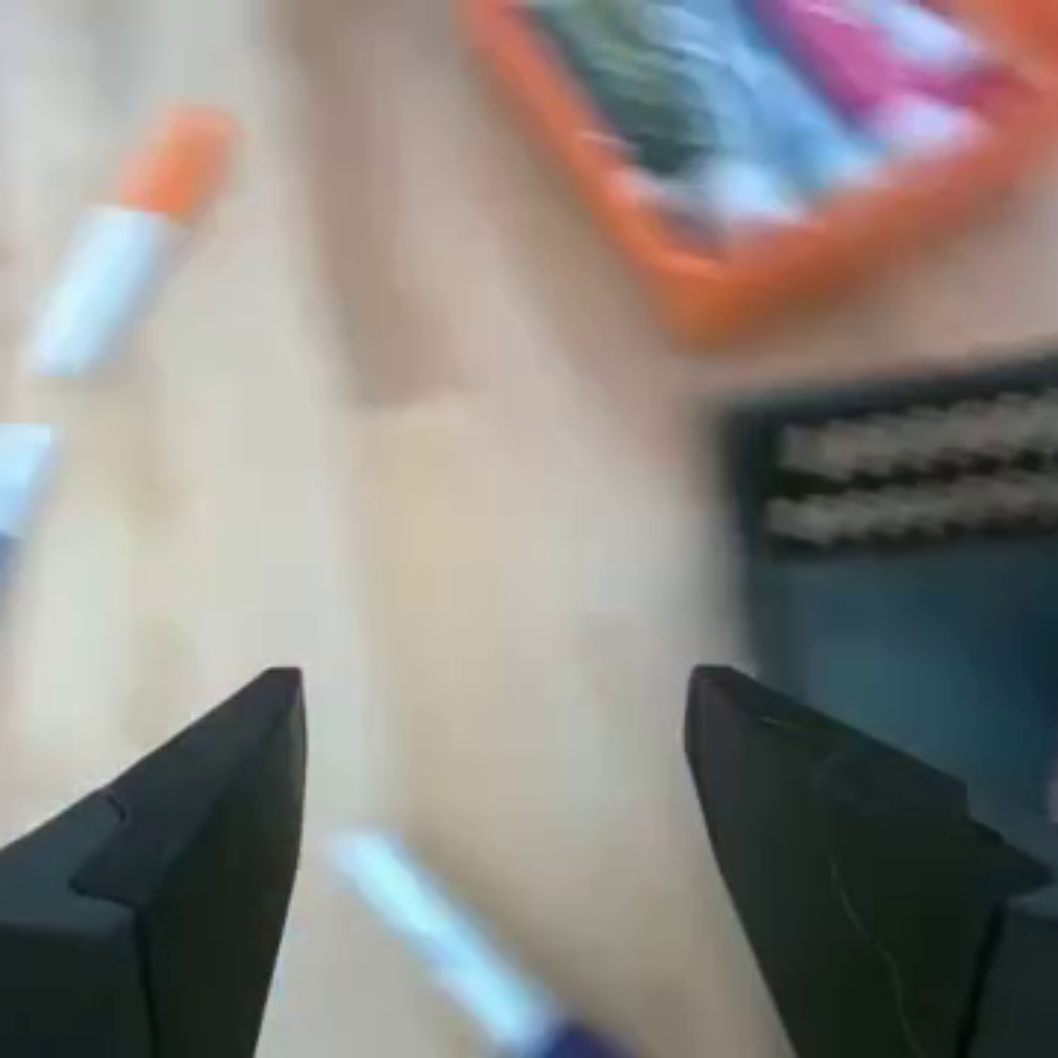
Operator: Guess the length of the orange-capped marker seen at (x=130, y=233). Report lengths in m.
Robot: 0.089
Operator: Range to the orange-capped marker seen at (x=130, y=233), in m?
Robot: 0.260
